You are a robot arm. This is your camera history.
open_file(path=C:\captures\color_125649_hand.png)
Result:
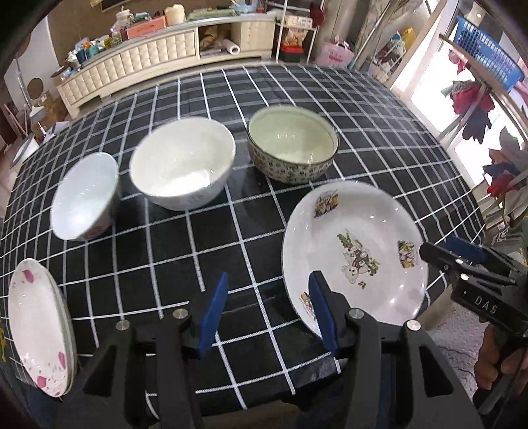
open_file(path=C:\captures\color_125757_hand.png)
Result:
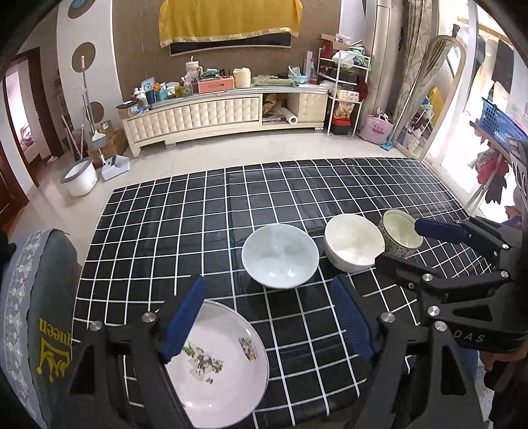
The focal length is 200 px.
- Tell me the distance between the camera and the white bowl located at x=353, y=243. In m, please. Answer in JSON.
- {"value_m": 0.349}
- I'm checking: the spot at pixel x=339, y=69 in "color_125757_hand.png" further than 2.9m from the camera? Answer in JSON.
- {"value": false}
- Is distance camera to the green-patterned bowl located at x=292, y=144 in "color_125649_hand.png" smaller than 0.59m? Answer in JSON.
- {"value": true}
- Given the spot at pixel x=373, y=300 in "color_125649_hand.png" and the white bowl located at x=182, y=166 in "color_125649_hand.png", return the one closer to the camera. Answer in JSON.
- {"value": "spot at pixel x=373, y=300 in \"color_125649_hand.png\""}
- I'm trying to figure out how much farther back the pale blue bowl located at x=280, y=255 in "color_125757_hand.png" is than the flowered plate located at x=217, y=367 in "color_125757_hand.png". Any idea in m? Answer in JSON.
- {"value_m": 0.122}
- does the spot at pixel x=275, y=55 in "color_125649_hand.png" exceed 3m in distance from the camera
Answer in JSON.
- {"value": false}
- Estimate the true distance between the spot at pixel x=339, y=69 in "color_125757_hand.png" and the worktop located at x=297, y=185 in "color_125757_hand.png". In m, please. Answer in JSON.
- {"value_m": 1.409}
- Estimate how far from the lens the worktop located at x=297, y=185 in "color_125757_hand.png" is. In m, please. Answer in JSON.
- {"value_m": 0.475}
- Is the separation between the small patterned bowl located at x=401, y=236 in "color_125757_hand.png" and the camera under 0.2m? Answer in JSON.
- {"value": false}
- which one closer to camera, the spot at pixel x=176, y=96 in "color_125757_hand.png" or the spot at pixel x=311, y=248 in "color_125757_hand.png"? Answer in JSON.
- {"value": "spot at pixel x=311, y=248 in \"color_125757_hand.png\""}
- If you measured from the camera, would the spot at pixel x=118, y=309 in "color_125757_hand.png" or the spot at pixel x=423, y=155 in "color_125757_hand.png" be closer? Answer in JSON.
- {"value": "spot at pixel x=118, y=309 in \"color_125757_hand.png\""}
